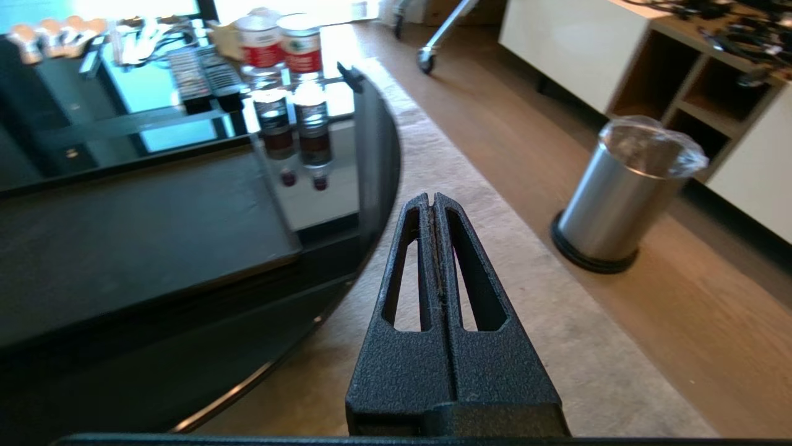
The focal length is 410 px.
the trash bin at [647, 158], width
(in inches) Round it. around 7in
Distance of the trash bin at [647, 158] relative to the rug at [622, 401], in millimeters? around 541mm
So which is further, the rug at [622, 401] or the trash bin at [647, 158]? the trash bin
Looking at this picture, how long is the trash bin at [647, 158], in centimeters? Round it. around 37cm
